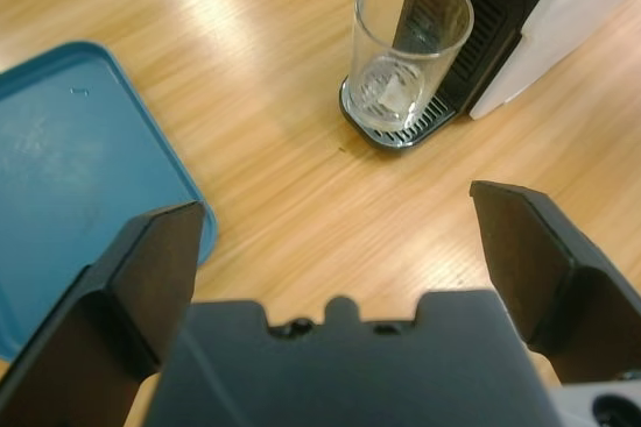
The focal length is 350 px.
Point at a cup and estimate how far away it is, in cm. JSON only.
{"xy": [413, 13], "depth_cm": 25.1}
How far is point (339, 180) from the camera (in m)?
0.292
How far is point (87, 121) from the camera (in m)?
0.287
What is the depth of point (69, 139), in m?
0.282
